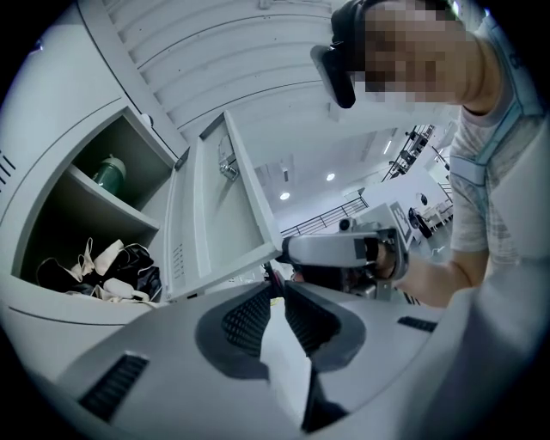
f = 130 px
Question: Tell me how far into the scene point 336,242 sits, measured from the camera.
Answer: ~110 millimetres

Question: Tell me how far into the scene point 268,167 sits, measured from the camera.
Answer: ~4473 millimetres

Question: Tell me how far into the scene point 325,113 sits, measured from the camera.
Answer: ~1339 millimetres

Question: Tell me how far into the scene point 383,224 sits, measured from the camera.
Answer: ~138 millimetres

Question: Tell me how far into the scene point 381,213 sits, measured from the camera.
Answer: ~140 millimetres

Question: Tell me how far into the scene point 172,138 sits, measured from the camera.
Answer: ~909 millimetres

